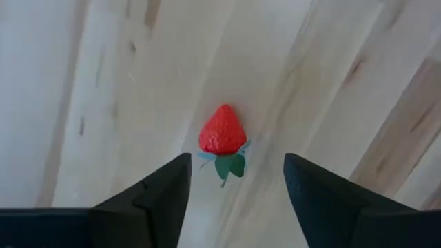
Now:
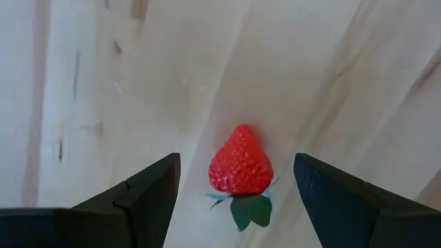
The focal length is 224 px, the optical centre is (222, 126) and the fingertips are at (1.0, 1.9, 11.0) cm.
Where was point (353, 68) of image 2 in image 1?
[302, 64]
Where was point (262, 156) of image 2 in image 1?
[238, 126]
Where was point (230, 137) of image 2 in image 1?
[215, 113]
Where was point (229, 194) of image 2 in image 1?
[214, 153]
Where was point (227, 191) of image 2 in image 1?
[213, 151]
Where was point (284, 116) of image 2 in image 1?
[255, 98]
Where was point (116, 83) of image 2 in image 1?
[130, 74]
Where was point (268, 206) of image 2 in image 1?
[242, 161]
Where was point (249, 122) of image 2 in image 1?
[229, 103]
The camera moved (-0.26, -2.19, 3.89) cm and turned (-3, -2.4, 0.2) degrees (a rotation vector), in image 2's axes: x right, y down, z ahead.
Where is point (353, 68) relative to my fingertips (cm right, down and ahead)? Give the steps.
In image 1: (302, 64)
Lens distortion: small
Corrected for the turn = (302, 64) rotated by (3, 2.4, -0.2) degrees = (314, 50)
Disparity in x = 314 - 353 = -39 px
Pixels from centre = 314 - 222 = 92 px
Depth = (focal length × move right - pixels from centre × move ahead) / disparity = (224 × (-0.26) - 92 × 3.89) / (-39) = (-58.24 - 357.88) / (-39) = -416.12 / (-39) = 10.7 cm
Right of the camera = (x - centre x) × depth / focal length = (353 - 222) × 10.7 / 224 = 6.3 cm
Down from the camera = (y - centre y) × depth / focal length = (68 - 126) × 10.7 / 224 = -2.8 cm
Offset = (right, down, depth) - fingertips = (6.3, -2.8, 10.7) - (1.0, 1.9, 11.0) = (5.3, -4.7, -0.3) cm
Between the fingers? no
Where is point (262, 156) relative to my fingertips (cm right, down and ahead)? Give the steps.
In image 1: (238, 126)
Lens distortion: small
Corrected for the turn = (238, 126) rotated by (3, 2.4, -0.2) degrees = (247, 114)
Disparity in y = 114 - 156 = -42 px
Pixels from centre = 114 - 126 = -12 px
Depth = (focal length × move down - pixels from centre × move ahead) / disparity = (224 × (-2.19) - (-12) × 3.89) / (-42) = (-490.56 - (-46.68)) / (-42) = -443.88 / (-42) = 10.6 cm
Right of the camera = (x - centre x) × depth / focal length = (262 - 222) × 10.6 / 224 = 1.9 cm
Down from the camera = (y - centre y) × depth / focal length = (156 - 126) × 10.6 / 224 = 1.4 cm
Offset = (right, down, depth) - fingertips = (1.9, 1.4, 10.6) - (1.0, 1.9, 11.0) = (0.9, -0.5, -0.4) cm
Between the fingers? yes
